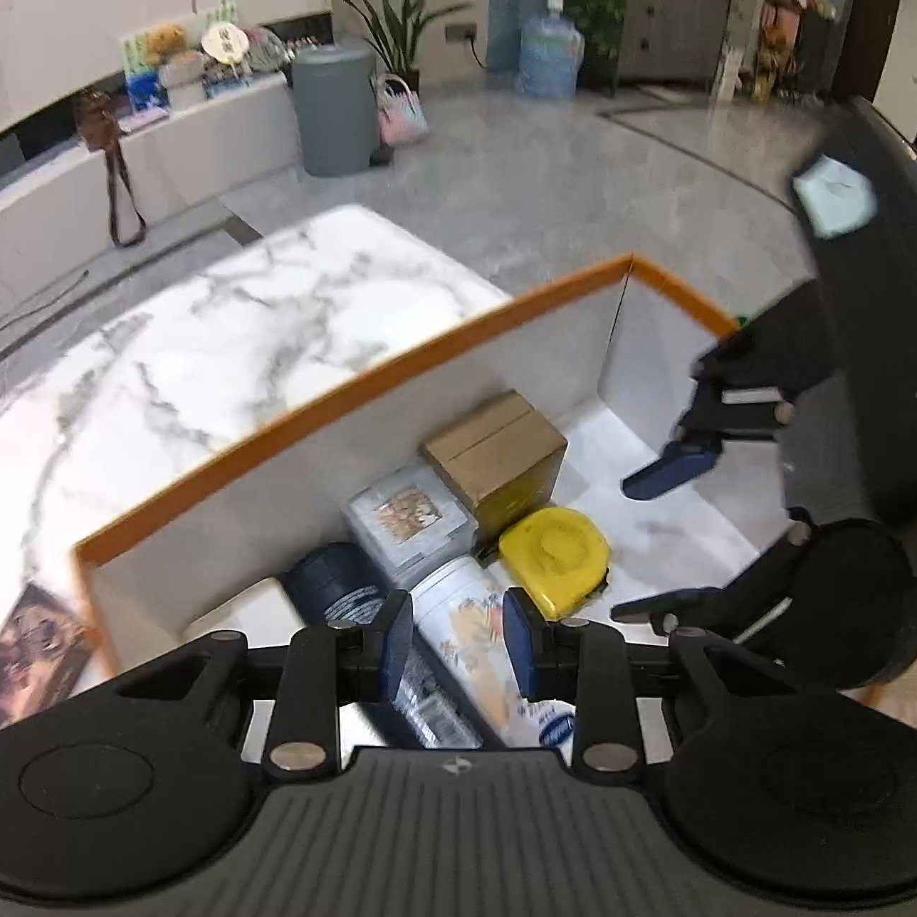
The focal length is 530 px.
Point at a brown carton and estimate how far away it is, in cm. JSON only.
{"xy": [490, 449], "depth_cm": 24.9}
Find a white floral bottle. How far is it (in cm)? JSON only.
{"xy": [468, 627], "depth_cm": 23.3}
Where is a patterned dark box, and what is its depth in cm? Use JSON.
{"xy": [34, 641], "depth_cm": 21.7}
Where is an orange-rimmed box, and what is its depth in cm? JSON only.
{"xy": [340, 399], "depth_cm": 19.5}
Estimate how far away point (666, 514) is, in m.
0.296
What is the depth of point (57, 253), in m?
1.110
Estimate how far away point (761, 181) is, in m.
1.604
